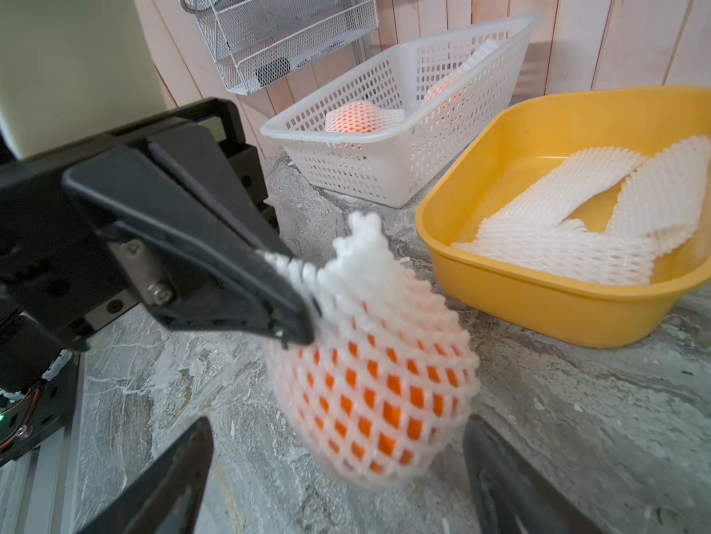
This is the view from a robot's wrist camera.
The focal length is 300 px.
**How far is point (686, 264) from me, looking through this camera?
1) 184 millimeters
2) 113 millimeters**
1)

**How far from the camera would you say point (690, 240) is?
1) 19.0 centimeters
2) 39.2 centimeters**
1)

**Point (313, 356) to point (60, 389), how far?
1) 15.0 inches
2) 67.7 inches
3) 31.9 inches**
1)

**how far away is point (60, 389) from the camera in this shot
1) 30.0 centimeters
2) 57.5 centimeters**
1)

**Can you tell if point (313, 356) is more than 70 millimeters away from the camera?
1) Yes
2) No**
1)

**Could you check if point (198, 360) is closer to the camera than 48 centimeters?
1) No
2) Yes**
2)

